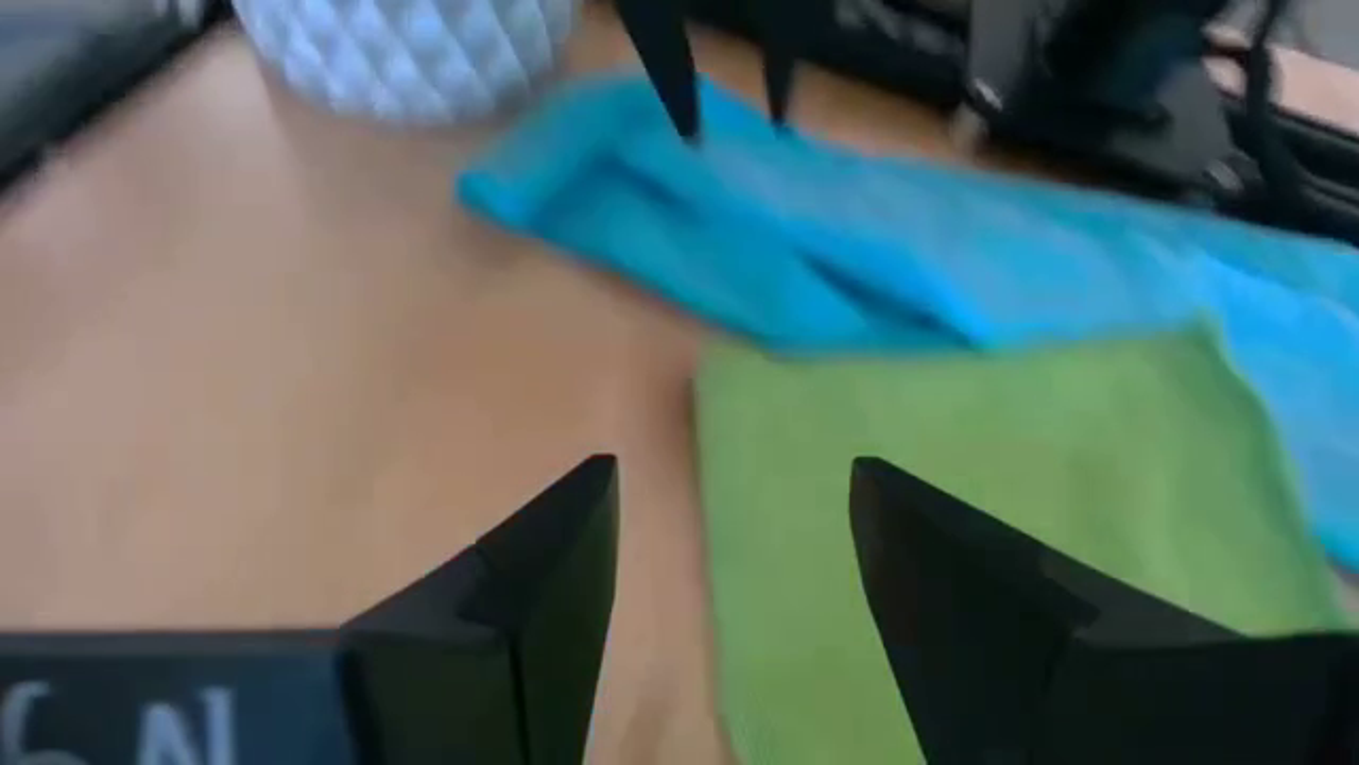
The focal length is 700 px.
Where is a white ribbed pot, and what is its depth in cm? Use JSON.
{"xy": [404, 49], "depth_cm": 22.9}
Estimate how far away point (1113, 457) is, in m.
0.22
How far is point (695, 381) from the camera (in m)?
0.21
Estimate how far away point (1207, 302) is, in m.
0.25
